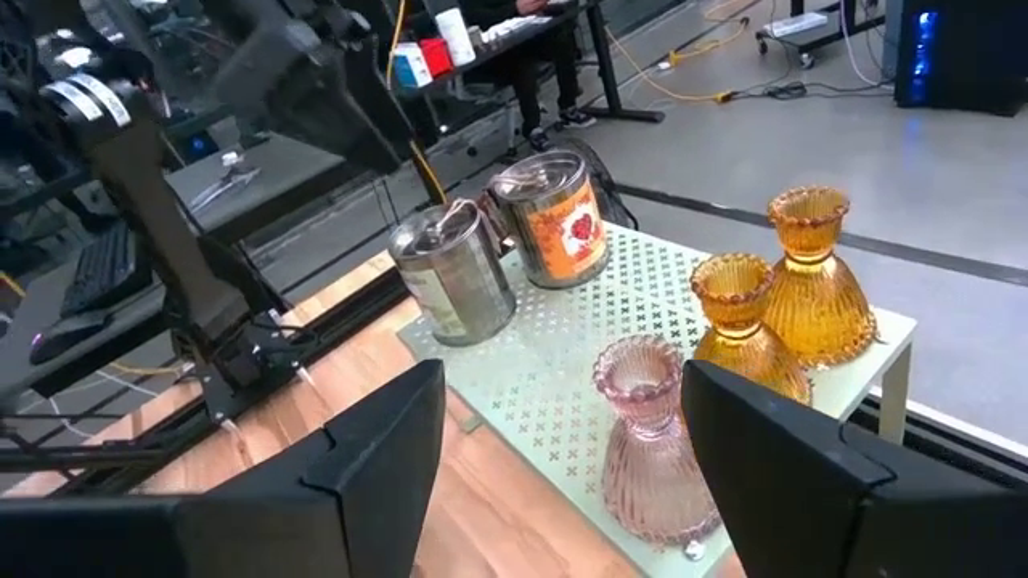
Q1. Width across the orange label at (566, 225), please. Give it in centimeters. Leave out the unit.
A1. 5.7

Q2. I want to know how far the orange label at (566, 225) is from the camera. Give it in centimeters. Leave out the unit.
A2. 40.5

